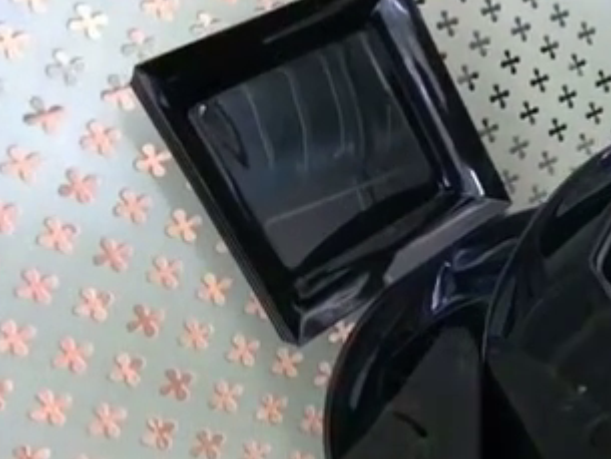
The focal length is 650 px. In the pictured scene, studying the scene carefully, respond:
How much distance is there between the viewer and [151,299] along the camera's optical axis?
0.486 feet

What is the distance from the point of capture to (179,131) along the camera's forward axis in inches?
5.21

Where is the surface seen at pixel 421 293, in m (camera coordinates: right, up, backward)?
(0.025, -0.014, -0.139)

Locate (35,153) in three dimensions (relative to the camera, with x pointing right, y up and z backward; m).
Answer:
(-0.054, 0.015, -0.144)

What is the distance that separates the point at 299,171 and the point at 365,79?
0.090ft

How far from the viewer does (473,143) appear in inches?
5.96

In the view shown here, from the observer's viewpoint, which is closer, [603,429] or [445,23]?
[603,429]

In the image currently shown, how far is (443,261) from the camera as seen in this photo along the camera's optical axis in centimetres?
14.2

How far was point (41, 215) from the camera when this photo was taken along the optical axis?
0.14 m

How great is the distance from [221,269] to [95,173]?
3.3cm

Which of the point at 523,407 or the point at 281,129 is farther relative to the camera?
the point at 281,129

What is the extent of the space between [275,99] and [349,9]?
27 mm

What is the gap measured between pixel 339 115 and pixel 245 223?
0.108 ft

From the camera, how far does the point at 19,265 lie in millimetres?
142

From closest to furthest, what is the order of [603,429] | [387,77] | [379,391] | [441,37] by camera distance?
[603,429]
[379,391]
[387,77]
[441,37]

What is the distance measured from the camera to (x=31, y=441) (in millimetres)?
140

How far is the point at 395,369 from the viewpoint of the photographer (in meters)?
0.13
